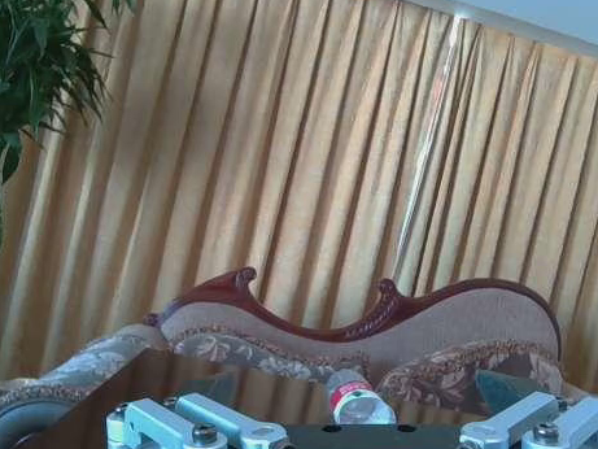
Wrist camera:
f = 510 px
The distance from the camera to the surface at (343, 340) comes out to 6.6 feet.
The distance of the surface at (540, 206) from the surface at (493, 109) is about 1.9 feet.
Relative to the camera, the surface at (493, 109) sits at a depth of 8.8 feet.
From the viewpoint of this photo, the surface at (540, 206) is 8.9 feet away.
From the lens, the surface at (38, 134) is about 8.1 feet away.
